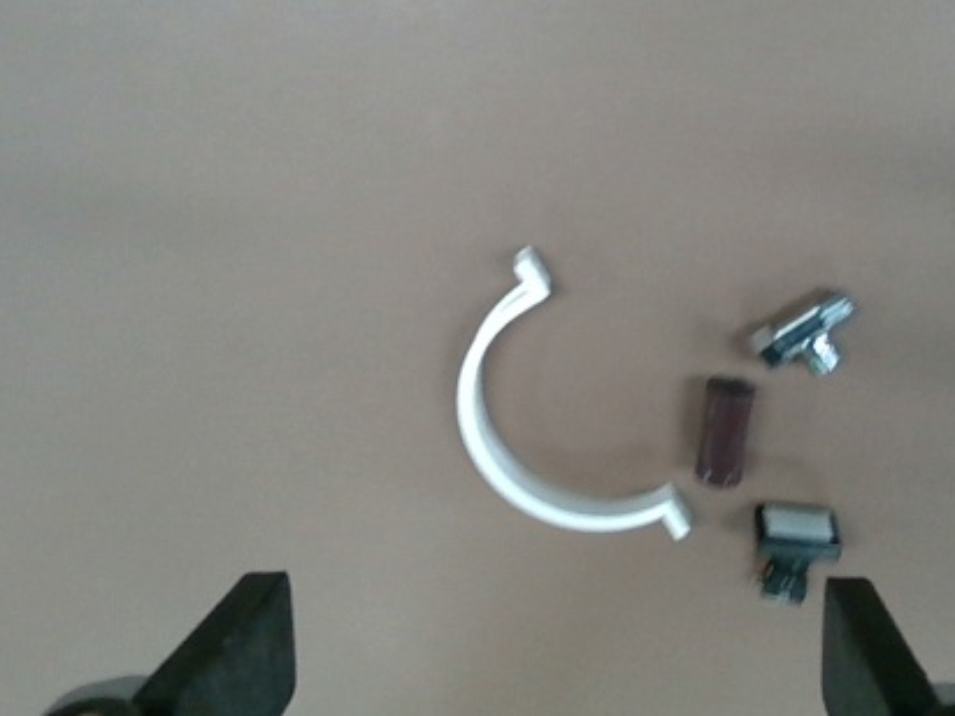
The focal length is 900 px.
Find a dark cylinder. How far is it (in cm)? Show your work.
Position in the image: (728, 394)
Endpoints: (716, 483), (732, 378)
Size in the image = √((732 − 716)² + (483 − 378)²) = 106 px
Physical size ≈ 6.4 cm
Depth = focal length × physical size / size in the image = 900 × 6.4 / 106 = 54.3 cm
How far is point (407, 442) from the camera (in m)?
0.567
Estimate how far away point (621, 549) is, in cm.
58.2
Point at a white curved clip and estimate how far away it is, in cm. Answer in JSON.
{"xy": [521, 487], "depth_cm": 55.1}
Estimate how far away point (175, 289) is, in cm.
54.5
